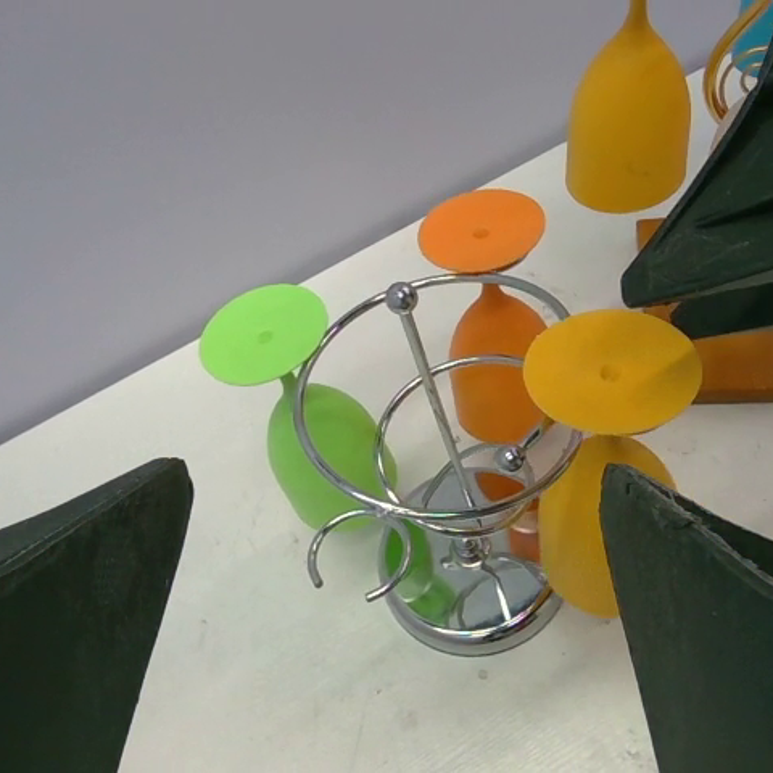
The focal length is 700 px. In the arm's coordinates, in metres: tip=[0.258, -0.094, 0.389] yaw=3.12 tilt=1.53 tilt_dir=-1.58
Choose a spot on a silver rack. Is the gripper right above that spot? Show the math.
Silver rack: pixel (503, 607)
Going straight down, the gripper lands at: (523, 769)
Gap right in the picture ~ -0.006 m
Gap up in the picture ~ 0.104 m
Picture right, in the arm's axes = (cos(yaw), sin(yaw)) = (cos(3.12), sin(3.12)) = (-1.000, 0.022)
Picture up, in the arm's axes = (-sin(yaw), cos(yaw)) = (-0.022, -1.000)
Move = gap right * picture right + gap up * picture up = -0.006 * (-1.000, 0.022) + 0.104 * (-0.022, -1.000) = (0.004, -0.104) m
Goal = tip + move = (0.258, -0.094) + (0.004, -0.104) = (0.262, -0.198) m
Distance to move = sqrt(0.004**2 + (-0.104)**2) = 0.104 m
Lined up (within 0.02 m)? 0.104 >= 0.02, so no
